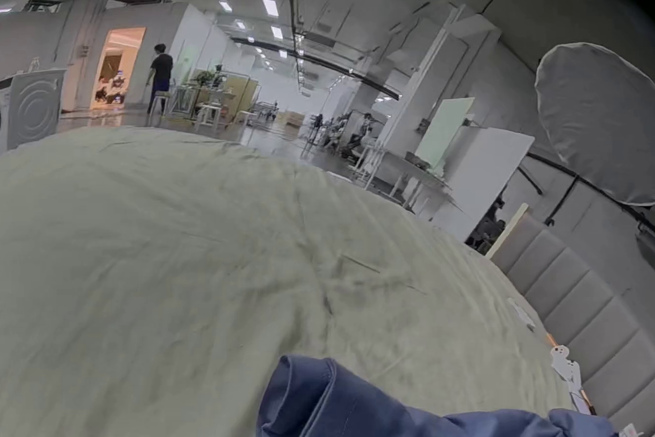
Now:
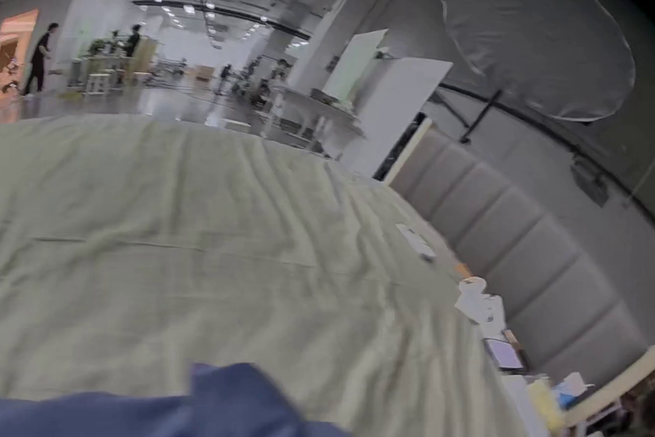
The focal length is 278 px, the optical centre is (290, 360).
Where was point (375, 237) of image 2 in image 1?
[499, 306]
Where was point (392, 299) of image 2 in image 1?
[522, 353]
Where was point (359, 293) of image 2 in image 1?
[505, 346]
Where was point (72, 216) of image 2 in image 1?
[338, 245]
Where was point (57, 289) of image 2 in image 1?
[367, 297]
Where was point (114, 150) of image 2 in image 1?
[318, 198]
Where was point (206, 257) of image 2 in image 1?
[433, 303]
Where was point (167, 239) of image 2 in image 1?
[407, 284]
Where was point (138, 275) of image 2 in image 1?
[408, 305]
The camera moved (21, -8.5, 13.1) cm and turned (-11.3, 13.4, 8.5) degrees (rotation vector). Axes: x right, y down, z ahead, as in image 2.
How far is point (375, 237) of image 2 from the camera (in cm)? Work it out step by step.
Same point in image 1: (499, 306)
Lens distortion: too large to triangulate
Depth ≈ 59.5 cm
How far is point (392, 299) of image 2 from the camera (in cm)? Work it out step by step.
Same point in image 1: (522, 353)
Lens distortion: too large to triangulate
Depth ≈ 44.7 cm
